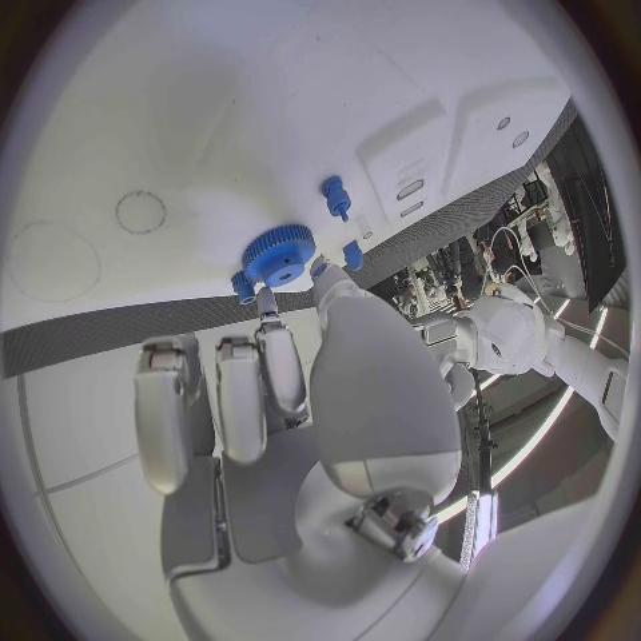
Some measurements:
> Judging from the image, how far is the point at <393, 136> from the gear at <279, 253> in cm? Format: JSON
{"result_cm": 9}
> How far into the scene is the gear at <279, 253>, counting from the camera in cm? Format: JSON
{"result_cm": 13}
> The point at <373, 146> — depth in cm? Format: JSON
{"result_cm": 7}
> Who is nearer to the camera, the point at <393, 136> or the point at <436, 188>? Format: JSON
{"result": "point at <393, 136>"}
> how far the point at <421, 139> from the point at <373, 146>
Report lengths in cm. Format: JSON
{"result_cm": 3}
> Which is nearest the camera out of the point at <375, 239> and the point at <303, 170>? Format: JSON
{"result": "point at <303, 170>"}
